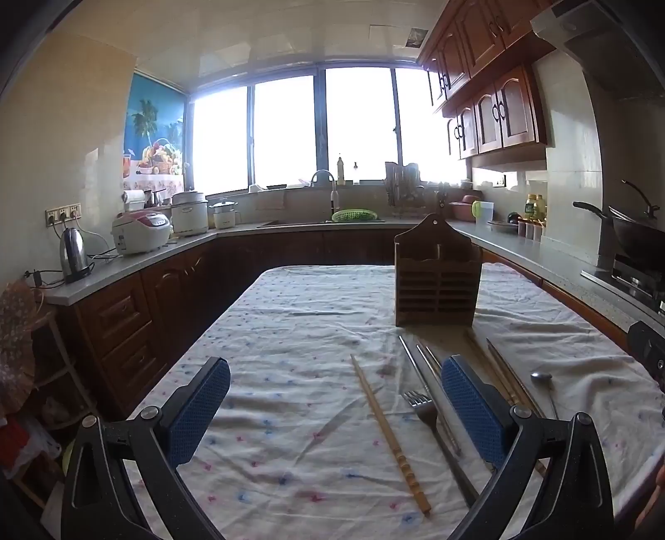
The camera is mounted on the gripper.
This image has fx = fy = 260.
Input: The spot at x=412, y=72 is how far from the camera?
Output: 1599 millimeters.
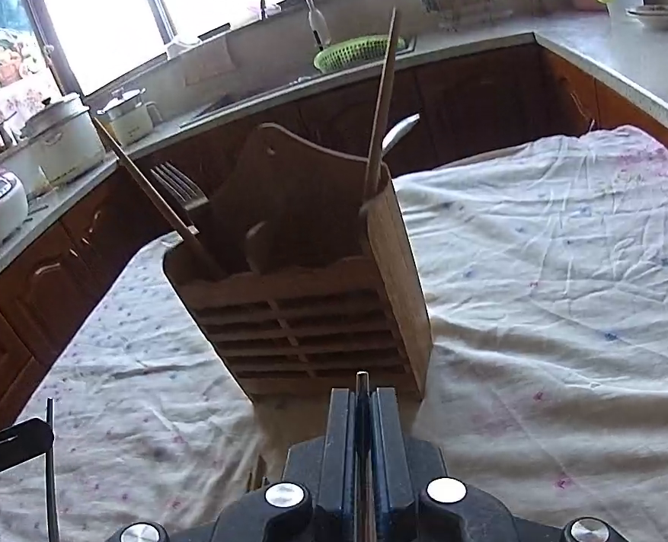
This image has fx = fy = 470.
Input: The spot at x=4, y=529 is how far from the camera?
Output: 300 millimeters.
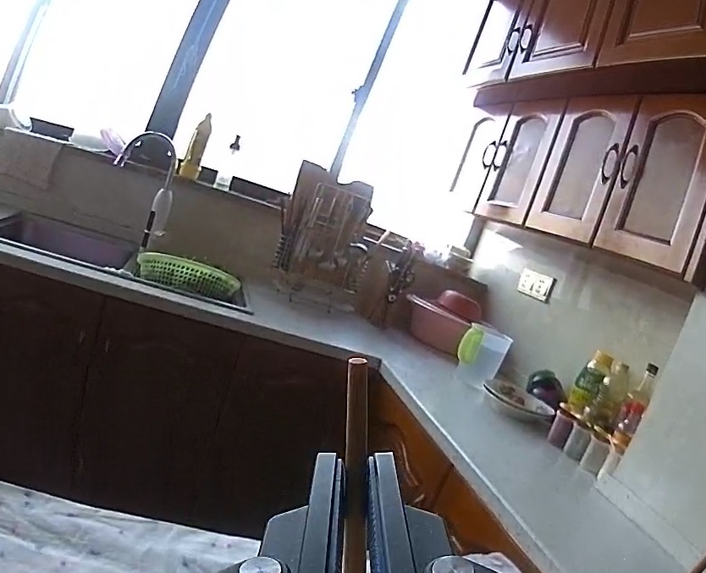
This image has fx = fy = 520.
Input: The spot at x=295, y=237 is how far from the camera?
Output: 1537 millimeters.
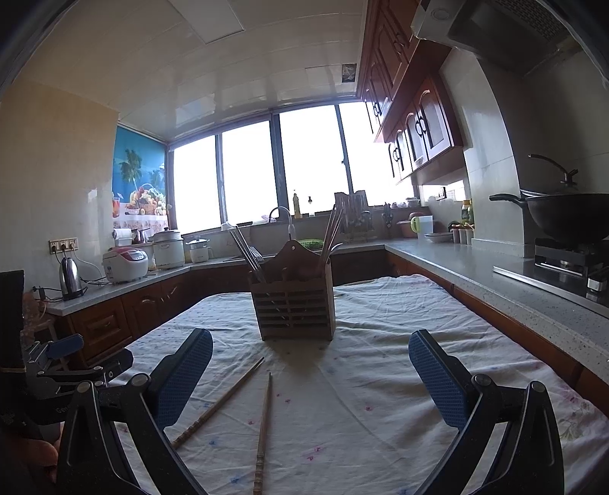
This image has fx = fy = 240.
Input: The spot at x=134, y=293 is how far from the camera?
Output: 1028 millimeters.
